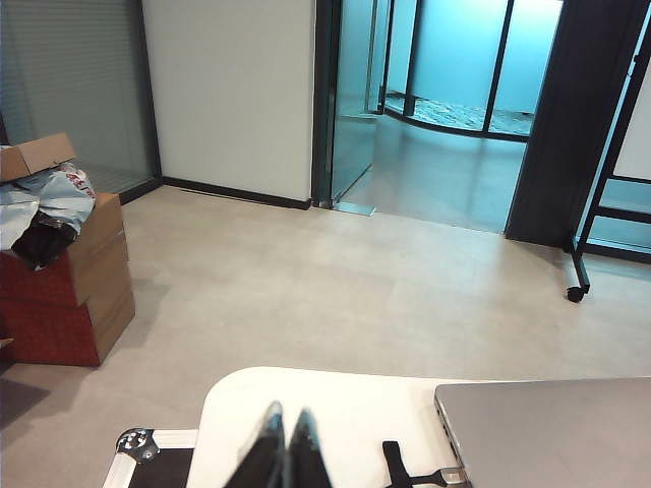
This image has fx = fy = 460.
[request] Any wheeled stand in view?
[reply] yes
